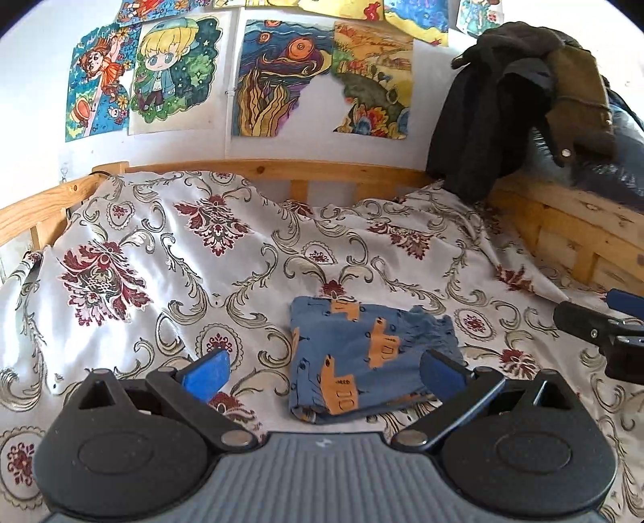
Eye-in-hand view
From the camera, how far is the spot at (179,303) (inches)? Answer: approx. 16 in
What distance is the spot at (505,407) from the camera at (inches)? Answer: approx. 3 in
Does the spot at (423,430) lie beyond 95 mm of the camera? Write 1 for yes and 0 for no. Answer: 0
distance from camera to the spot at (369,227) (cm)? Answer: approx. 63 cm
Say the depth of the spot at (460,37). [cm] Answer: approx. 72 cm
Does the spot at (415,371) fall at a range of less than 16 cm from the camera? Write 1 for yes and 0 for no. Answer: 0
